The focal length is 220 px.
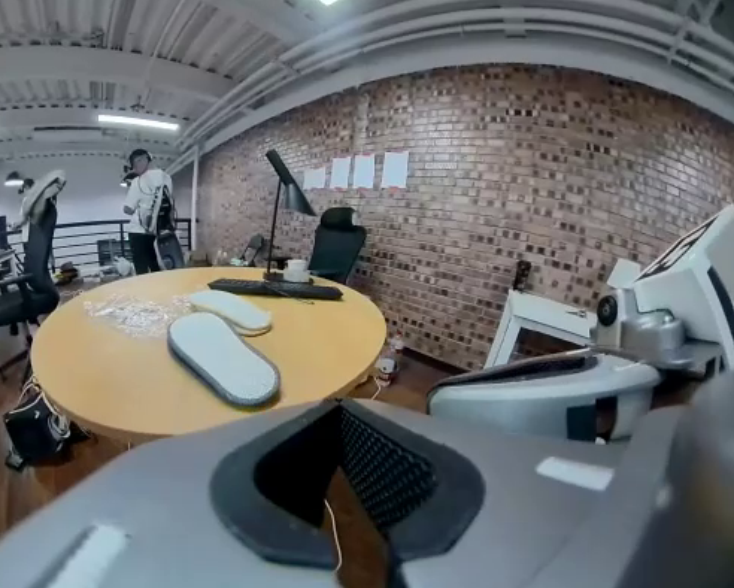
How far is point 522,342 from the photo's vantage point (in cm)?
143.7

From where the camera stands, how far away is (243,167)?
9.255ft

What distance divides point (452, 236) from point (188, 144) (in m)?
5.41

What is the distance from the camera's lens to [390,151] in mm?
1705

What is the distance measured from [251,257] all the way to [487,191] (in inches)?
110.93

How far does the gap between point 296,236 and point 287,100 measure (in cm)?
179.5

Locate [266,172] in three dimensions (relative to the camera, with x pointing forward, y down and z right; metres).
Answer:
(2.559, -1.623, -1.291)

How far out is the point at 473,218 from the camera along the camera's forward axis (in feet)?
4.92

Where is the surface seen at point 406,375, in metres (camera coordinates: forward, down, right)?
(1.671, 0.619, 0.309)

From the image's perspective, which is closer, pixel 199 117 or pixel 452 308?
pixel 452 308

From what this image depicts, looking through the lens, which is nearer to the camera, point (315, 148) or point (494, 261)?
point (494, 261)

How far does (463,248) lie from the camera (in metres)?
1.57

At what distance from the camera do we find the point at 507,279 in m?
1.45

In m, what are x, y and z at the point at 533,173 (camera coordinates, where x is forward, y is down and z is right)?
(1.232, -0.775, 1.114)

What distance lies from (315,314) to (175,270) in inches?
30.66

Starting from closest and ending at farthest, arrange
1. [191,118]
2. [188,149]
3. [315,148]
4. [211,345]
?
[211,345] → [315,148] → [191,118] → [188,149]

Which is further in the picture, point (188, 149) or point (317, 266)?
point (188, 149)

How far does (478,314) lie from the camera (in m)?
1.59

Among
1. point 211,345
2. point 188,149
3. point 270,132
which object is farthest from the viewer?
point 188,149

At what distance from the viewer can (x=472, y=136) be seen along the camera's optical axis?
54.01 inches

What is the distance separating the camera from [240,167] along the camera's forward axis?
2.86 metres

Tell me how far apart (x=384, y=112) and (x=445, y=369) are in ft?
7.31

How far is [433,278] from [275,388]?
5.244ft
